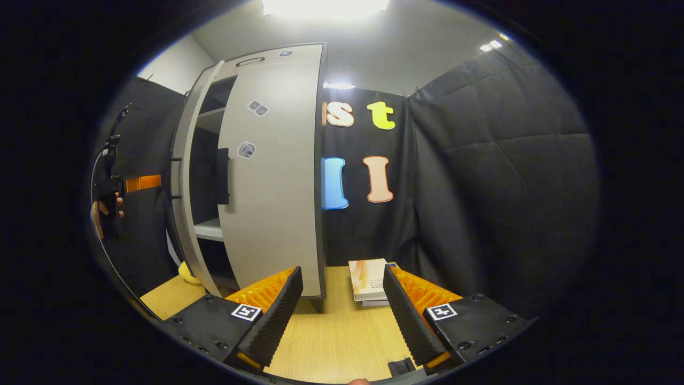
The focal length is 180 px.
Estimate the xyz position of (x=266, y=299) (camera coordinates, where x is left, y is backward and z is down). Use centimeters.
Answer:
(5.0, -8.3, 7.6)

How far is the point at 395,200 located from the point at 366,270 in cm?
55.2

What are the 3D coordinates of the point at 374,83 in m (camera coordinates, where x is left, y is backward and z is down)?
(-0.272, -1.122, -1.085)

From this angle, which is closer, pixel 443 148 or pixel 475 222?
pixel 475 222

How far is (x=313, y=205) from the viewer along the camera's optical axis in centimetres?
39.9

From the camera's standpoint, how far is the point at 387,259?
3.365ft

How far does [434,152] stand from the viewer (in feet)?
2.85

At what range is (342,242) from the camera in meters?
0.92

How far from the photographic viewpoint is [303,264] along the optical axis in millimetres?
407

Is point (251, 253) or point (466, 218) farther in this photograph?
point (466, 218)

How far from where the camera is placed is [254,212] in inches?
14.36

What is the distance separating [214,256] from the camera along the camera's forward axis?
566 mm

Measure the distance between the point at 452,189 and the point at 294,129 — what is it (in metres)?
0.80

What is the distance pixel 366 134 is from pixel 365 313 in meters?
1.05

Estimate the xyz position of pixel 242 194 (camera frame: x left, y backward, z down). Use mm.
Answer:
(236, -351, -5)

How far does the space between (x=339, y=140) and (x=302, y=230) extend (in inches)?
27.71

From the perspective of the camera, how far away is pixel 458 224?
70.6cm

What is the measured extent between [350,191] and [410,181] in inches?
16.46

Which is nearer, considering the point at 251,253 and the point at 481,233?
the point at 251,253

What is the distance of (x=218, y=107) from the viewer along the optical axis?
521mm

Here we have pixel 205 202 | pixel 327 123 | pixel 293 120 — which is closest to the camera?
pixel 293 120

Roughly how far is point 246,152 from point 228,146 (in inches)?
2.12

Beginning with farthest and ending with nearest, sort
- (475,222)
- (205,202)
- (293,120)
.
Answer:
(475,222) → (205,202) → (293,120)
